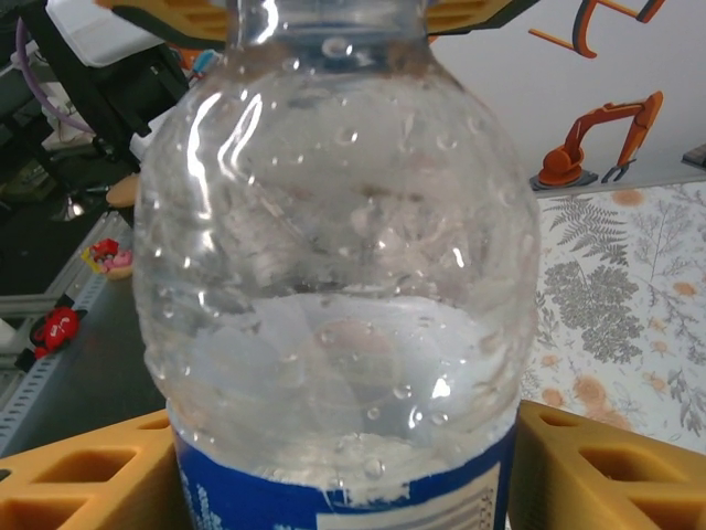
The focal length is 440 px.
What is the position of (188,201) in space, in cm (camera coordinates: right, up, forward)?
(-2.7, 1.0, 7.0)

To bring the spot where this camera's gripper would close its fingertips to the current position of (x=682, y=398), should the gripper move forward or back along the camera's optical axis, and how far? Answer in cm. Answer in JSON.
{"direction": "forward", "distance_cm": 34.3}

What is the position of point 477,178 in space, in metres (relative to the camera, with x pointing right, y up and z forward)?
(0.021, 0.015, 0.074)

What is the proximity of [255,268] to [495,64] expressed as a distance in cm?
64.9

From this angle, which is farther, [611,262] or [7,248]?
[7,248]

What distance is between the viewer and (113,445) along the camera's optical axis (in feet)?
0.235

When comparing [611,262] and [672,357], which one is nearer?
[672,357]

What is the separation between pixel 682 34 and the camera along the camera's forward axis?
1.844 ft

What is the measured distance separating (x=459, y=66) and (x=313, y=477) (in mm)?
656

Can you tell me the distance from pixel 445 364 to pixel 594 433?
3.2 centimetres

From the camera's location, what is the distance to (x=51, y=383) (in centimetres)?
63.5

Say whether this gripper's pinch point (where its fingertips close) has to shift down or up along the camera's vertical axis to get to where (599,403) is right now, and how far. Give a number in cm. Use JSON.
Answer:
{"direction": "down", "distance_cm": 11.2}

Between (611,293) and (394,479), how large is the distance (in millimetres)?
570

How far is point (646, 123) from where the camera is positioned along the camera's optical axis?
653mm

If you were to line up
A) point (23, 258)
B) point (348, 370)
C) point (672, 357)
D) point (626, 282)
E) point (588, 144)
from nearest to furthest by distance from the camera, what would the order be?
1. point (348, 370)
2. point (672, 357)
3. point (626, 282)
4. point (588, 144)
5. point (23, 258)

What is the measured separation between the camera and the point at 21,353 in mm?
662

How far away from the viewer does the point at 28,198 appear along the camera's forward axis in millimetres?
2733

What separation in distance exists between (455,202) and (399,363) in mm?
28

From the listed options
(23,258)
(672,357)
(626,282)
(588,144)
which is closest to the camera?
(672,357)

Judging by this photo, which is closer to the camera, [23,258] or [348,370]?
[348,370]

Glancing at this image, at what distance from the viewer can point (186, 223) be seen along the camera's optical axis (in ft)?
0.228

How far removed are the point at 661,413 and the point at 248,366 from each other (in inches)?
19.94

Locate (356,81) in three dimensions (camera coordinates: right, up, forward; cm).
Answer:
(0.0, 2.9, 7.0)

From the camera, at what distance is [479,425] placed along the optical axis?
6.8cm

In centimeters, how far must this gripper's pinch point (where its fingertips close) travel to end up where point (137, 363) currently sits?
62.5

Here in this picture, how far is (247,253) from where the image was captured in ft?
0.220

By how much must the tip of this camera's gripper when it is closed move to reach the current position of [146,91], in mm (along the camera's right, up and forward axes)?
(-189, 191, 298)
